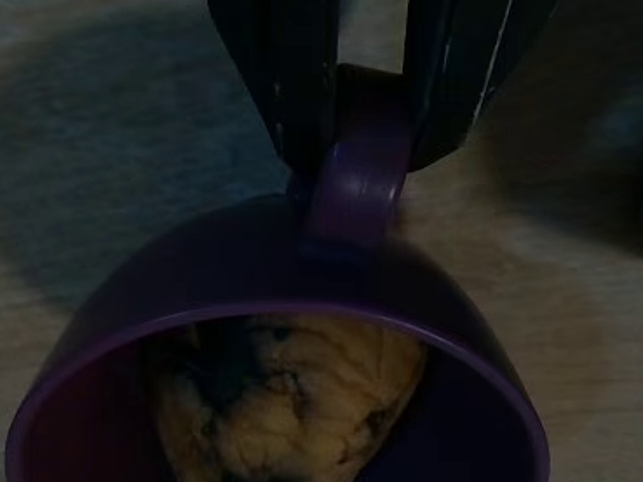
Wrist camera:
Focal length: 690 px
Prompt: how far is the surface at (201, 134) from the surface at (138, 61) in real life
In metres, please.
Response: 0.022

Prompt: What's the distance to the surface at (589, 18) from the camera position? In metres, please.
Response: 0.147

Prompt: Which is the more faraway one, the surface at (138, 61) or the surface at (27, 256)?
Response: surface at (27, 256)

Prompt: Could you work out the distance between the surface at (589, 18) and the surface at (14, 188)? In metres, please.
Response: 0.138

